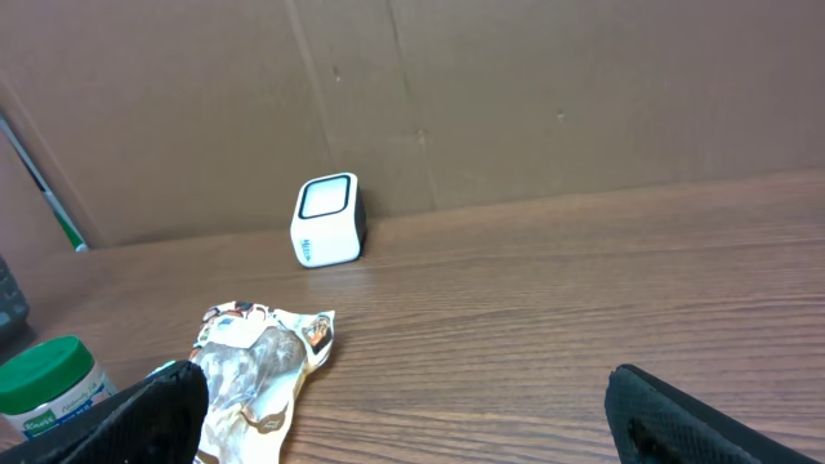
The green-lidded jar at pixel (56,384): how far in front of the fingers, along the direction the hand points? 0.175 m
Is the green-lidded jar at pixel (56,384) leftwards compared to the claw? Yes
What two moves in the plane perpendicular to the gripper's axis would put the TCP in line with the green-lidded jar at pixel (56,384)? 0.282 m left, then 0.177 m down
